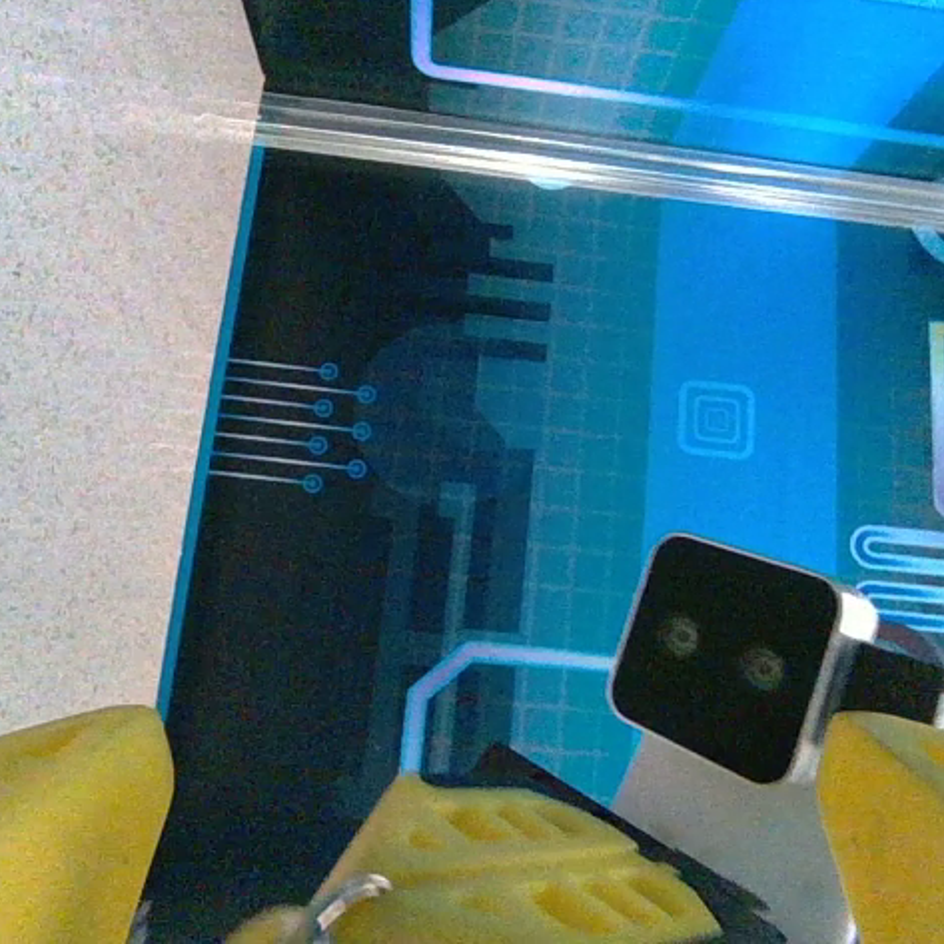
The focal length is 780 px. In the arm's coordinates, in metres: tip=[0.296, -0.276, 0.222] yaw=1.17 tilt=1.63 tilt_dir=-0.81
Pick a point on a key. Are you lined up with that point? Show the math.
Key: pixel (348, 903)
Spot straight below the gripper: left of the picture
Gap right in the picture ≈ -0.002 m
Gap up in the picture ≈ 0.017 m
Picture right, in the arm's axes = (cos(yaw), sin(yaw)) = (cos(1.17), sin(1.17)) = (0.390, 0.921)
Picture up, in the arm's axes = (-sin(yaw), cos(yaw)) = (-0.921, 0.390)
Move = gap right * picture right + gap up * picture up = -0.002 * (0.390, 0.921) + 0.017 * (-0.921, 0.390) = (-0.016, 0.005) m
New position = tip + move = (0.296, -0.276) + (-0.016, 0.005) = (0.280, -0.271) m
Distance to move = sqrt((-0.016)^2 + 0.005^2) = 0.017 m
Lined up (within 0.02 m)? 0.017 < 0.02, so yes
